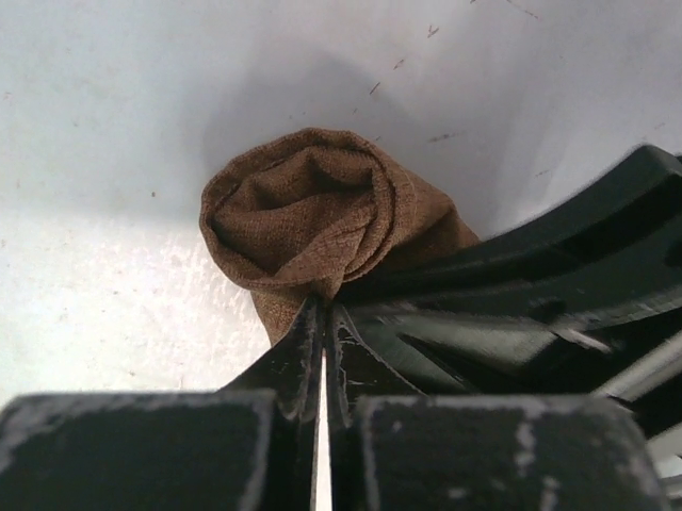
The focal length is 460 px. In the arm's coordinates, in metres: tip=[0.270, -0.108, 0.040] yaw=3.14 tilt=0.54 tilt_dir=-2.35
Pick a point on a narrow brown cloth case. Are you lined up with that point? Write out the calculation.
Narrow brown cloth case: at (321, 213)
Where the gripper would land: (294, 265)
Gap right in the image ~ 0.002 m
Gap up in the image ~ 0.031 m
Image right, in the arm's axes = (cos(yaw), sin(yaw)) = (cos(3.14), sin(3.14)) = (-1.000, 0.002)
Image up, in the arm's axes = (-sin(yaw), cos(yaw)) = (-0.002, -1.000)
Move = gap right * image right + gap up * image up = 0.002 * (-1.000, 0.002) + 0.031 * (-0.002, -1.000) = (-0.002, -0.031) m
Goal = tip + move = (0.270, -0.108) + (-0.002, -0.031) = (0.268, -0.139) m
Distance to move = sqrt((-0.002)**2 + (-0.031)**2) = 0.031 m
Lined up (within 0.02 m)? 0.031 >= 0.02, so no
